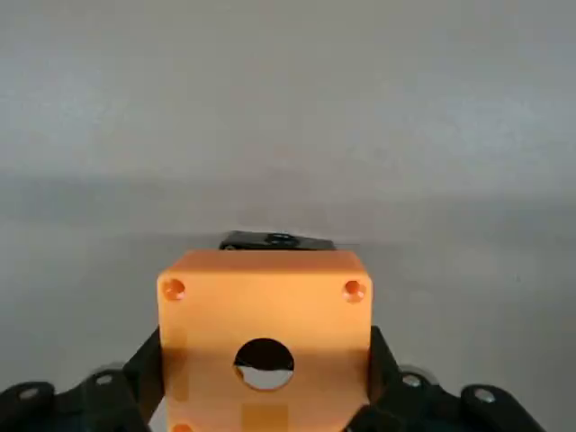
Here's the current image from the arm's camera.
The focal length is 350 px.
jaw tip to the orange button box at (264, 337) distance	1.3 inches
